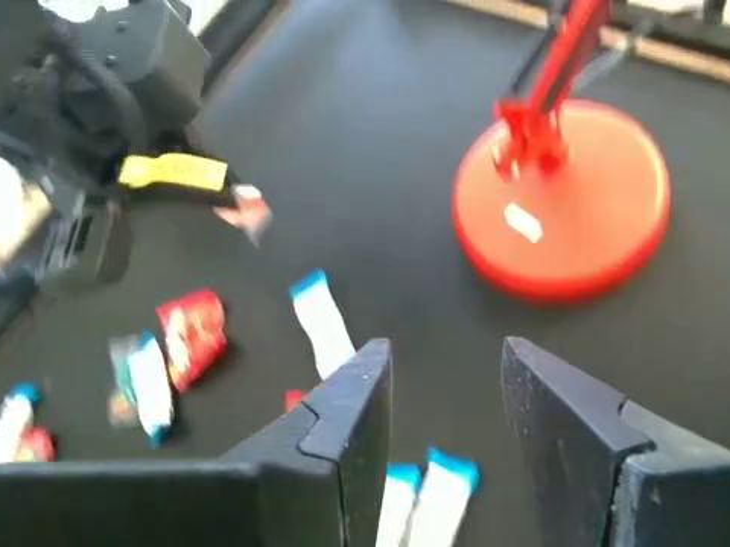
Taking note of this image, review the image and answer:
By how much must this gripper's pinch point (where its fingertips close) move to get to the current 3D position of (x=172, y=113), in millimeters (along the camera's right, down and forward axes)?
(-114, -98, 143)

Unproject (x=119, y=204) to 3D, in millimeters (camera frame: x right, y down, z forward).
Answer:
(-131, -37, 276)

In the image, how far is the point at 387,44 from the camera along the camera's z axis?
49.6cm

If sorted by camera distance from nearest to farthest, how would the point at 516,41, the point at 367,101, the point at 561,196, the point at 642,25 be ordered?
the point at 561,196, the point at 642,25, the point at 516,41, the point at 367,101

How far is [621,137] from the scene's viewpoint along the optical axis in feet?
1.065

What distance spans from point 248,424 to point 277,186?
0.729 feet

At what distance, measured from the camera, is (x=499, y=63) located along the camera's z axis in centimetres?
42.7

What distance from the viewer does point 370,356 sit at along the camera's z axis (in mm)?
93

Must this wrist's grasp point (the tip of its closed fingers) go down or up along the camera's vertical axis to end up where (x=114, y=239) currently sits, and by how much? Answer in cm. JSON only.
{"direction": "up", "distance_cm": 3.5}

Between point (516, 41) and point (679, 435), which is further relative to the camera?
point (516, 41)

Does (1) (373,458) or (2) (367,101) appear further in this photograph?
(2) (367,101)

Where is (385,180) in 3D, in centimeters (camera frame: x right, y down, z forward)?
(1.9, -8.2, 43.4)

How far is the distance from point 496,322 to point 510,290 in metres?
0.025

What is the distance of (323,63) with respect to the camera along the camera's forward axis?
1.720 ft

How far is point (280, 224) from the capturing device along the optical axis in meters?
0.466

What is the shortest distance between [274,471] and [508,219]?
12.74 inches

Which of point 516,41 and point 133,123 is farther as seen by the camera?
point 516,41

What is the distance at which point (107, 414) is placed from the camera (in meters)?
0.471

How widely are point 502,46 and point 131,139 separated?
329mm

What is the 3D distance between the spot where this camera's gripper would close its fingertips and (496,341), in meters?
0.245

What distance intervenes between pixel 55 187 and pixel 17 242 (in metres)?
0.433

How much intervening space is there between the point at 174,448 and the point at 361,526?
1.317ft

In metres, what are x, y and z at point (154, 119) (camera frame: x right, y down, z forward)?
(-0.105, -0.077, 0.256)

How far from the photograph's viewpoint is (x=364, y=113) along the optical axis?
0.474 metres

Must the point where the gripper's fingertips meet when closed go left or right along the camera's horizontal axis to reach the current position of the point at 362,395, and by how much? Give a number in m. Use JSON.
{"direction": "left", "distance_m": 0.020}

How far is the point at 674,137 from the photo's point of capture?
13.25 inches

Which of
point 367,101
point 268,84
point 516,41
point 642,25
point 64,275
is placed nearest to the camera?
point 64,275
